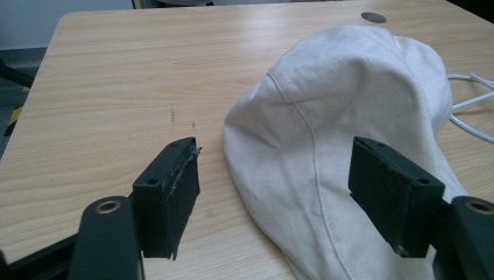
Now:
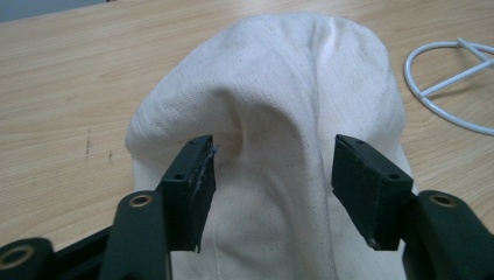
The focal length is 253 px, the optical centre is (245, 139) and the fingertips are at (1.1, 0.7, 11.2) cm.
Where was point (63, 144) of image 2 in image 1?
[150, 111]
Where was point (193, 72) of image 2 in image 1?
[323, 50]
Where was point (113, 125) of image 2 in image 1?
[192, 102]
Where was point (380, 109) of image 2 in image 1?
[441, 98]
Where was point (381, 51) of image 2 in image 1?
[439, 61]
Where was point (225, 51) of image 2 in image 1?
[342, 41]
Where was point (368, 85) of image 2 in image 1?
[431, 82]
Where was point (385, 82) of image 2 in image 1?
[443, 80]
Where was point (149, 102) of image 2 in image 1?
[286, 67]
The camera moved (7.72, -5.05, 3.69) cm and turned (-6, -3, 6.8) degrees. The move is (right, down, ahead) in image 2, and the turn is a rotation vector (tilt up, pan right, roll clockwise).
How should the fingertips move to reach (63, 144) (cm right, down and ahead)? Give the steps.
In image 1: (150, 111)
Lens distortion: small
Corrected for the turn = (150, 111) rotated by (6, 3, -6.8) degrees = (159, 95)
Shift in x = 159 - 63 = 96 px
Pixels from centre = 159 - 245 = -86 px
Depth = (focal length * move right - pixels from centre * move ahead) / shift = (253 * 7.72 - (-86) * 3.69) / 96 = (1953.16 - (-317.34)) / 96 = 2270.5 / 96 = 23.7 cm
Right of the camera ≈ -17.3 cm
Down from the camera ≈ 0.4 cm
From the fingertips = (right, down, depth) - fingertips = (-17.3, 0.4, 23.7) - (1.1, 0.7, 11.2) = (-18.4, -0.3, 12.5) cm
Between the fingers? no
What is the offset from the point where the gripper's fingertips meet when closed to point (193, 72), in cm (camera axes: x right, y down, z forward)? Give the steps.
In image 1: (323, 50)
Lens distortion: small
Corrected for the turn = (323, 50) rotated by (6, 3, -6.8) degrees = (328, 7)
Shift in x = 328 - 193 = 135 px
Pixels from centre = 328 - 245 = 83 px
Depth = (focal length * move right - pixels from centre * move ahead) / shift = (253 * 7.72 - 83 * 3.69) / 135 = (1953.16 - 306.27) / 135 = 1646.89 / 135 = 12.2 cm
Right of the camera = (x - centre x) * depth / focal length = (193 - 245) * 12.2 / 253 = -2.5 cm
Down from the camera = (y - centre y) * depth / focal length = (72 - 139) * 12.2 / 253 = -3.2 cm
From the fingertips = (right, down, depth) - fingertips = (-2.5, -3.2, 12.2) - (1.1, 0.7, 11.2) = (-3.6, -3.9, 1.0) cm
Between the fingers? no
